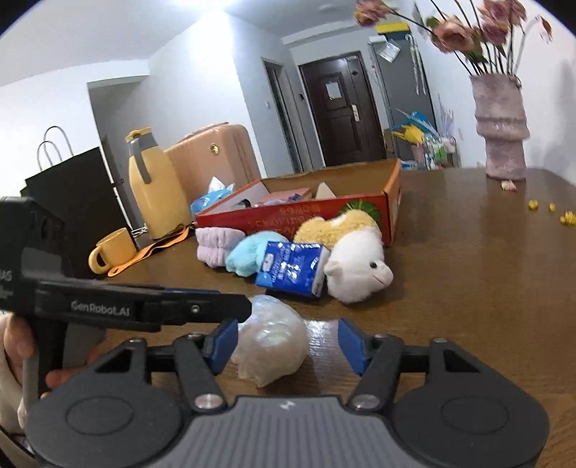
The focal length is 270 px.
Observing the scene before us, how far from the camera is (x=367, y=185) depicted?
50.6 cm

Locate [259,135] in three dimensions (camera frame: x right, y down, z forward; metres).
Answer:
(-0.340, -1.435, 2.836)

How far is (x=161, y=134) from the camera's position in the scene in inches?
122.88

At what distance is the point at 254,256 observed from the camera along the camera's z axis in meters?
0.336

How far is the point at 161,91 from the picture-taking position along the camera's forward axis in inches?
108.94

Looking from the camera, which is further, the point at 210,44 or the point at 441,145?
the point at 210,44

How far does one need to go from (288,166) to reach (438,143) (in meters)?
2.230

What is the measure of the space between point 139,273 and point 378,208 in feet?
1.534

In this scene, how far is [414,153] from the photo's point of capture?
2424mm

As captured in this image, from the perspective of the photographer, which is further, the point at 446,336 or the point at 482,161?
the point at 482,161

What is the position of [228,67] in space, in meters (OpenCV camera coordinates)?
(-0.673, -2.160, 2.376)

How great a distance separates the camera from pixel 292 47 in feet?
12.178

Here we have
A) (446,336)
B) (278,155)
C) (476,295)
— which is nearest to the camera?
(446,336)

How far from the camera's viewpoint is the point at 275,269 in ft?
0.937

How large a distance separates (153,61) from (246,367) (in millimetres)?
4101

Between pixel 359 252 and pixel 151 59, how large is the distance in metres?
4.092

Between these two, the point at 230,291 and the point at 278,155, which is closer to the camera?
the point at 230,291

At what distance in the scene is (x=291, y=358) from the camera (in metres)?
0.159

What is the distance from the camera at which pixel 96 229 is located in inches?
22.93

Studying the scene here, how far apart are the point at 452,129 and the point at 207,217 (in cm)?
207.8

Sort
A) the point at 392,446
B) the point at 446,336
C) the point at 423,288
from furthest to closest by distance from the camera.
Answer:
1. the point at 423,288
2. the point at 446,336
3. the point at 392,446

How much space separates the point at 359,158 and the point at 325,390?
16.094ft

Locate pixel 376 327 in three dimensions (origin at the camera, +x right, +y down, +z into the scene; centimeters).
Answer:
(7.4, 5.7, 21.2)
